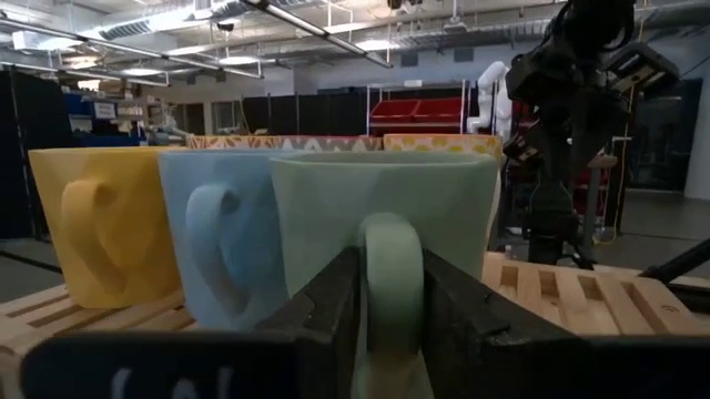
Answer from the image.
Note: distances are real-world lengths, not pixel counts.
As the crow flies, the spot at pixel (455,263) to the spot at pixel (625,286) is two hundred eighteen millimetres.
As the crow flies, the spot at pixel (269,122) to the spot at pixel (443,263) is five thousand three hundred twenty-four millimetres.
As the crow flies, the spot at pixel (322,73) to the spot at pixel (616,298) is five thousand six hundred eight millimetres.
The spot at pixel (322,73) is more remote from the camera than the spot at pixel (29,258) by two thousand two hundred fifty-six millimetres.
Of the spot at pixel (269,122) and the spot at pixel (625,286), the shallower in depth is the spot at pixel (625,286).
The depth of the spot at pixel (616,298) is two hundred thirty millimetres.
